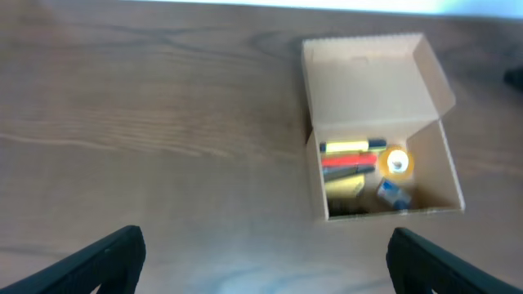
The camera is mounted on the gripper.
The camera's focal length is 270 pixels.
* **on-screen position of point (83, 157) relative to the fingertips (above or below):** above
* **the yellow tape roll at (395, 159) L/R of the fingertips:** right
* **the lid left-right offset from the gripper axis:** right by 185 millimetres
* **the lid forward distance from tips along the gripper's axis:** 365 millimetres
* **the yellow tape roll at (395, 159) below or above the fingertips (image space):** above
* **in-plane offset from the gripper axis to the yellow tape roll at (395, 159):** right by 231 millimetres, down by 152 millimetres
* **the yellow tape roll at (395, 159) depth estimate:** 465 millimetres
